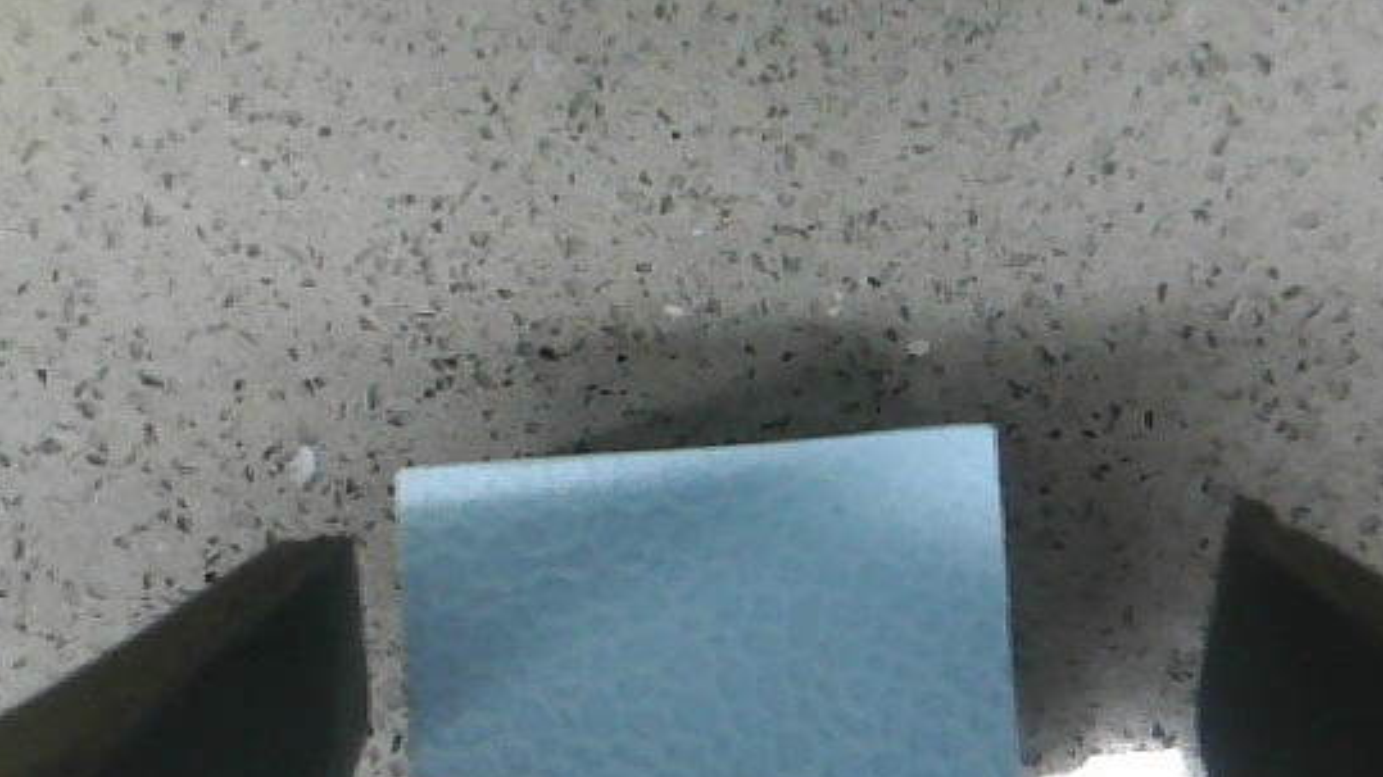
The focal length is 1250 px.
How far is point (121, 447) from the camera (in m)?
0.185
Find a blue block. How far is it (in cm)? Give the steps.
Position in the image: (717, 737)
Edges: (410, 729), (1011, 709)
Size in the image = √((1011 - 410)² + (729 - 709)²) = 601 px
True size ≈ 5.8 cm
Distance = focal length · true size / size in the image = 1250 · 5.8 / 601 = 12.1 cm
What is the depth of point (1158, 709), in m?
0.179
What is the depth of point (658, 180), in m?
0.189
